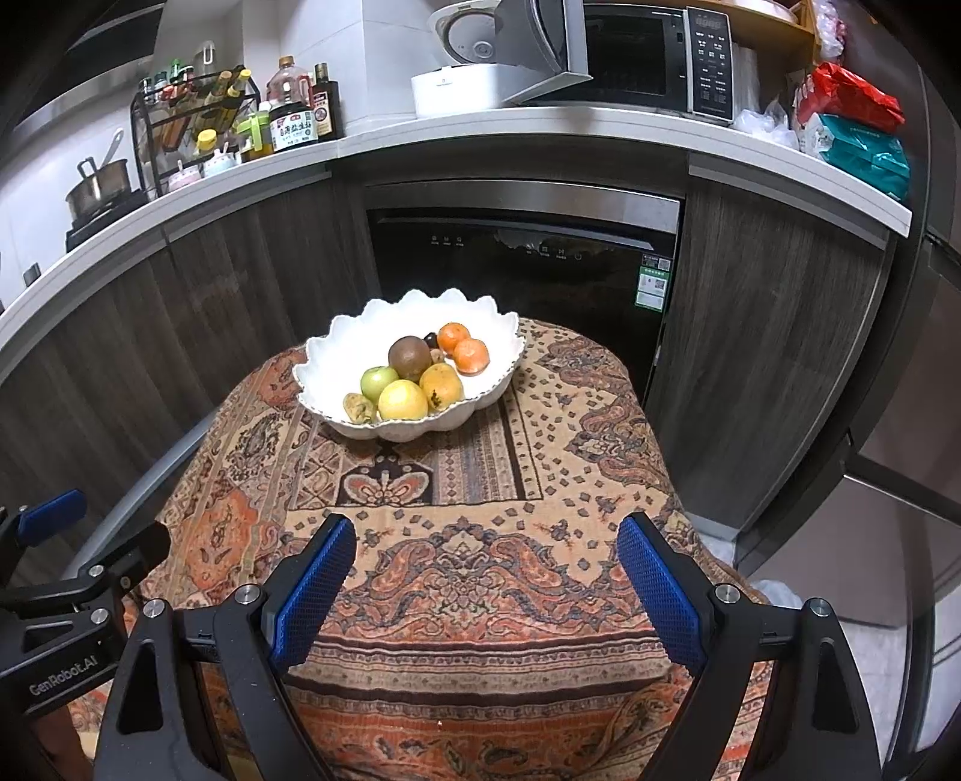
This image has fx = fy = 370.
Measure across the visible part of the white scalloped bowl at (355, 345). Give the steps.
Physical size ≈ 27.3 cm
Edge pixels: (299, 394), (521, 336)
Size in the image = √((521 − 299)² + (394 − 336)²) = 229 px
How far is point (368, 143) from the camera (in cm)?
52.2
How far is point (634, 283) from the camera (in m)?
0.502
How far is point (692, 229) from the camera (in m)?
0.402
